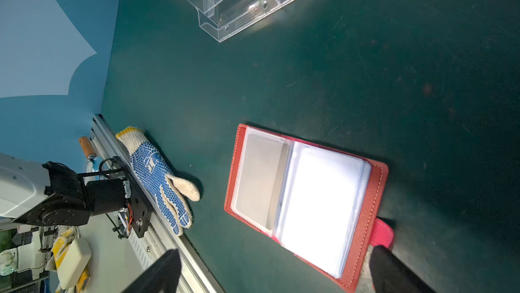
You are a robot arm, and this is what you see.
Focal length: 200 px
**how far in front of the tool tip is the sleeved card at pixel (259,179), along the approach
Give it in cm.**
about 12 centimetres

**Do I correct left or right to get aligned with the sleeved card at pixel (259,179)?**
left

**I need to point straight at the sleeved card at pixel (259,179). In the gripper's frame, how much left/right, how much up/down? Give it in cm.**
left by 1 centimetre, down by 3 centimetres

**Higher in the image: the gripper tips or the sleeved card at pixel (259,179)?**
the sleeved card at pixel (259,179)

